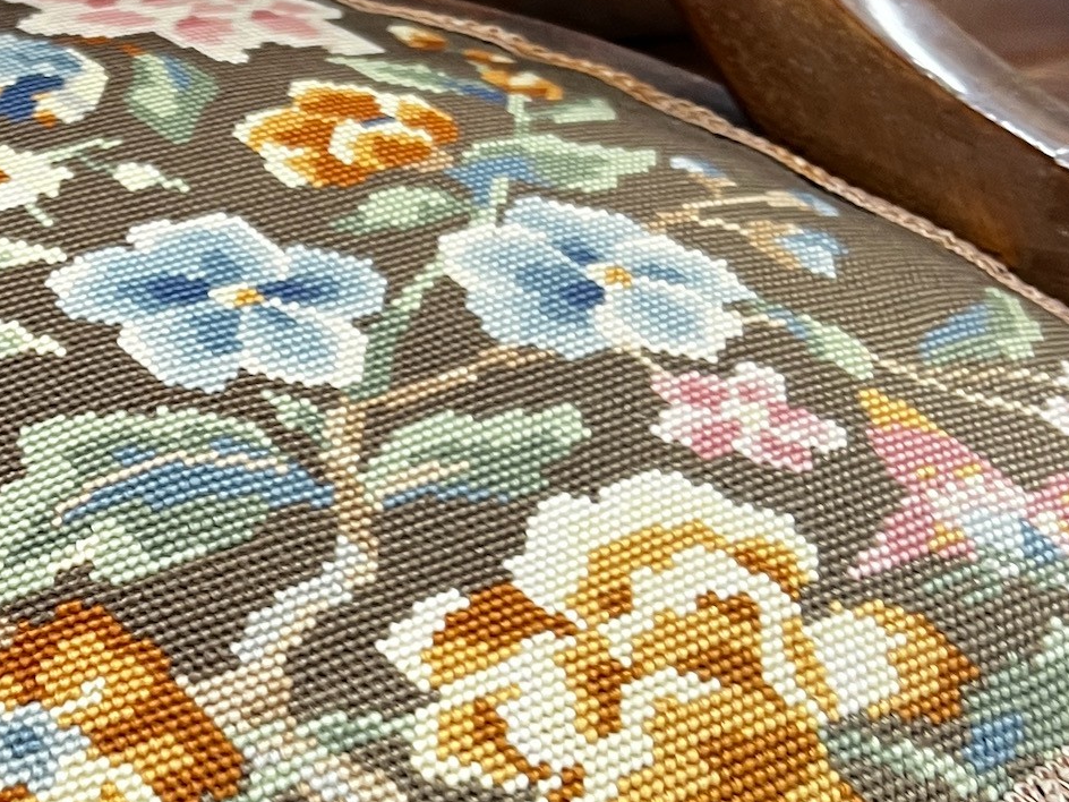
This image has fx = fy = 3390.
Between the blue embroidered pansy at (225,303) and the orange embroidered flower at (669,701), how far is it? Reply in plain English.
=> My estimate is 15.5 centimeters.
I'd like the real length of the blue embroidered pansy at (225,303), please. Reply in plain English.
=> 7.8 centimeters end to end.
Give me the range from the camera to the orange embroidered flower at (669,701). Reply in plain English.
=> Depth: 75.2 centimeters.
